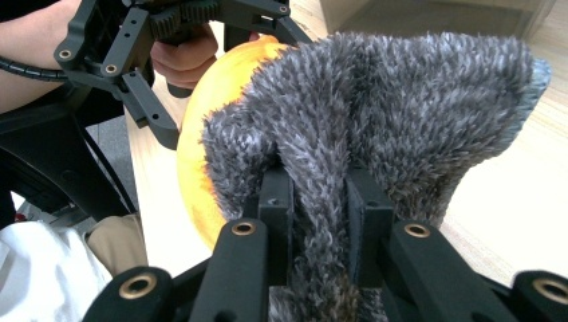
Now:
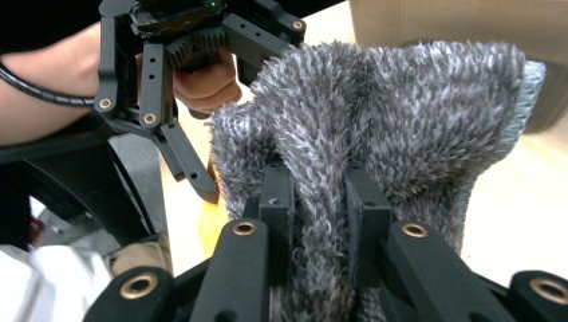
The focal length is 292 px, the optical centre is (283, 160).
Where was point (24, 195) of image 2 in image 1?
[6, 190]
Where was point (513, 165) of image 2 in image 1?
hidden
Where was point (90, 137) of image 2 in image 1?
[54, 109]
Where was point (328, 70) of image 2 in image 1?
moved
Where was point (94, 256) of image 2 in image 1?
[69, 232]
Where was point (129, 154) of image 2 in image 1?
[110, 143]
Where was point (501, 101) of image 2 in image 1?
moved
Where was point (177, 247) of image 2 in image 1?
[147, 210]
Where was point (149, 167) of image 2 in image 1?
hidden
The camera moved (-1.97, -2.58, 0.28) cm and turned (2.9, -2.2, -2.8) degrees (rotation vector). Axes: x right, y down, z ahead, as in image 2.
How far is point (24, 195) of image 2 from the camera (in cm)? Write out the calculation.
Same point in image 1: (6, 190)
Lens distortion: small
Without the rotation = (6, 190) rotated by (-2.9, 2.2, 2.8) degrees = (24, 191)
Disparity in y = 191 - 195 = -4 px, too small to triangulate
Estimated depth: about 114.7 cm
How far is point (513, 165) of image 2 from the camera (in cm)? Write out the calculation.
Same point in image 1: hidden, so can't triangulate
Estimated depth: about 23.8 cm
